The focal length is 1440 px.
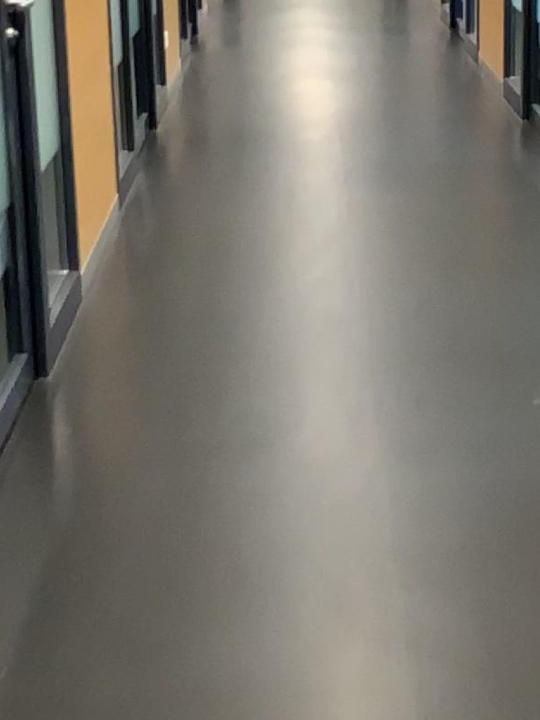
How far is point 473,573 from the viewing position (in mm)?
2891

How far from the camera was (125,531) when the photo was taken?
310 cm

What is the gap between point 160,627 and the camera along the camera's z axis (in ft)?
9.02

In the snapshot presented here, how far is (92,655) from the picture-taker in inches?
105

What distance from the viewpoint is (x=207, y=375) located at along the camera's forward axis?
3916mm

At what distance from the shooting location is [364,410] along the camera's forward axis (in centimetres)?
366

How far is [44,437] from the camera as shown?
11.8 ft
